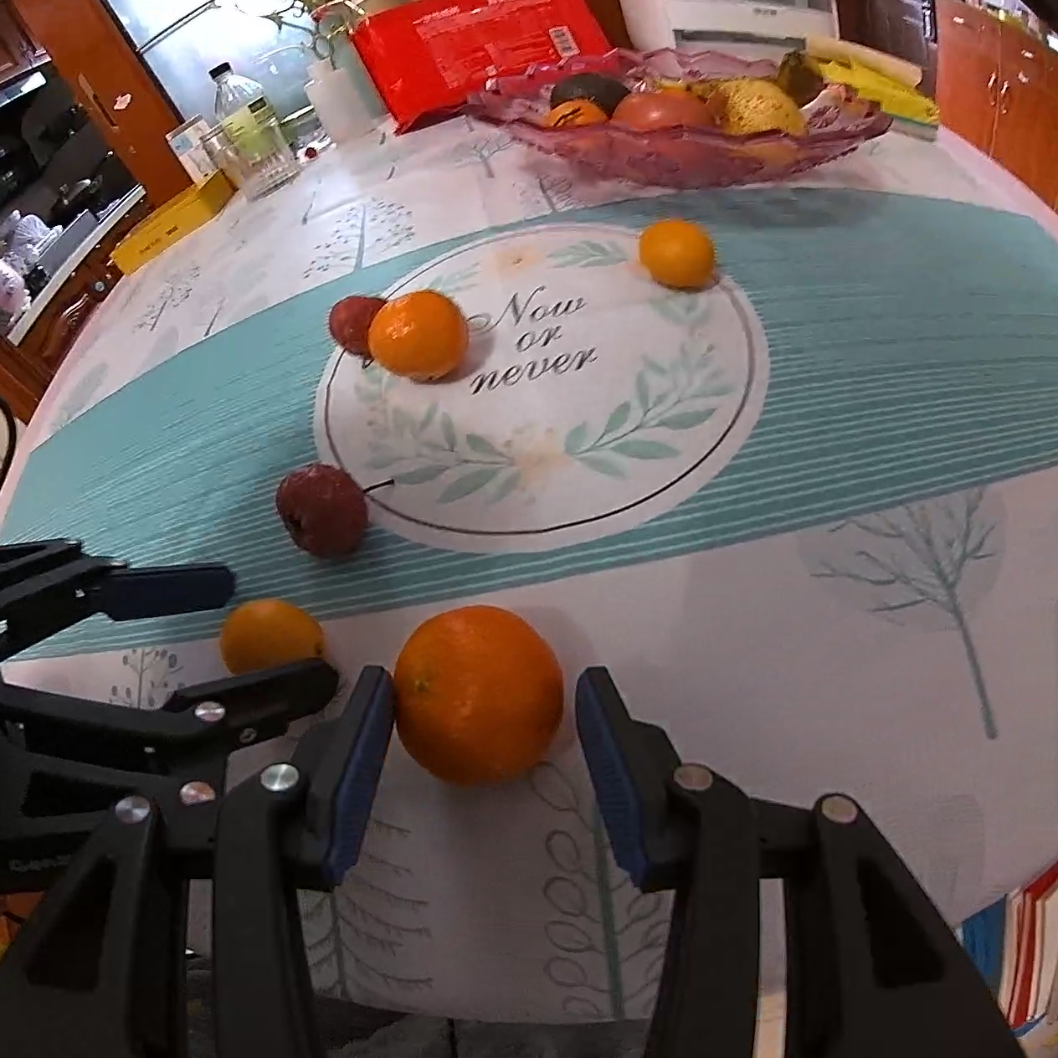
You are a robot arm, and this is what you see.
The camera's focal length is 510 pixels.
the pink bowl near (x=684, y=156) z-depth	174mm.
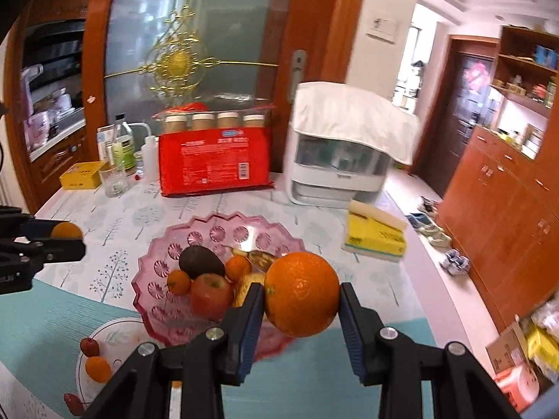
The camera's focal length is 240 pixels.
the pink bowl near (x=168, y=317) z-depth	271mm.
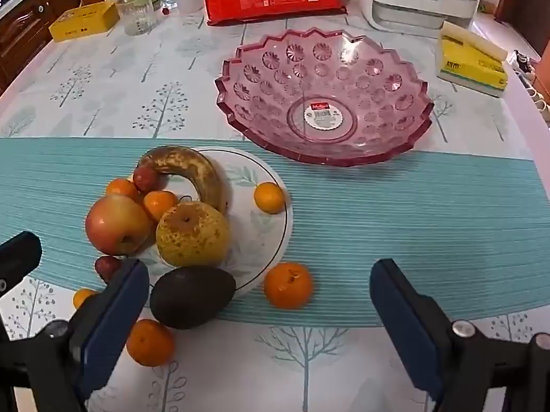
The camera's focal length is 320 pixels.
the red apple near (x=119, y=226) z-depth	294mm.
